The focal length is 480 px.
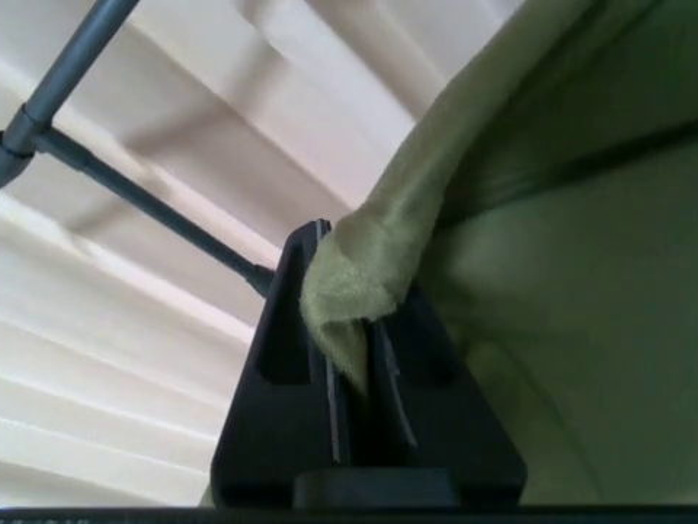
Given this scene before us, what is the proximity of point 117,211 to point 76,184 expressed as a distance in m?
0.064

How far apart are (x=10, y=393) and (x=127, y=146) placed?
64.4 centimetres

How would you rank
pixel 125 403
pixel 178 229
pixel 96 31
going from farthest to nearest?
pixel 125 403, pixel 178 229, pixel 96 31

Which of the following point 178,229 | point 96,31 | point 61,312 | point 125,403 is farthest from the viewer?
point 125,403

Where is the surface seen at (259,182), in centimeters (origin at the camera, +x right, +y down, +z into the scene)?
(-12.9, -11.4, 67.2)

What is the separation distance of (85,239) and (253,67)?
1.105 ft

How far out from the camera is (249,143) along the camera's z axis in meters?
0.650

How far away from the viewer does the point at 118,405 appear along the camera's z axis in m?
0.982

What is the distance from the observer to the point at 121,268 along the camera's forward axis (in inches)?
27.54

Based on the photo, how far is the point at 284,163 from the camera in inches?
27.23

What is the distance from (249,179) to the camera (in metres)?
0.660

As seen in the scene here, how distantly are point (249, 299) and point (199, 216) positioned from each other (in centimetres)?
21.8

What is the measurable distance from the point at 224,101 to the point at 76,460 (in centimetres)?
96.5

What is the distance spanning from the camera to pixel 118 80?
525mm

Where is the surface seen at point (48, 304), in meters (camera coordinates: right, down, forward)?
(-0.495, 0.071, 0.737)

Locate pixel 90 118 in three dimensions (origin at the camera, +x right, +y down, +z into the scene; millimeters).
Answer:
(-294, -164, 514)

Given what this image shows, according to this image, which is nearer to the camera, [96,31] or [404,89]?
[96,31]

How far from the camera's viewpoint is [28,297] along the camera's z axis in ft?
2.352

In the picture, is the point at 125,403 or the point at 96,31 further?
the point at 125,403

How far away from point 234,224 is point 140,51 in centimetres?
24.7

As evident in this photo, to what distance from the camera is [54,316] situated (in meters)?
0.755

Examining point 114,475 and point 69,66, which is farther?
point 114,475

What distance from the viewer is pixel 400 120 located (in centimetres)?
55.8
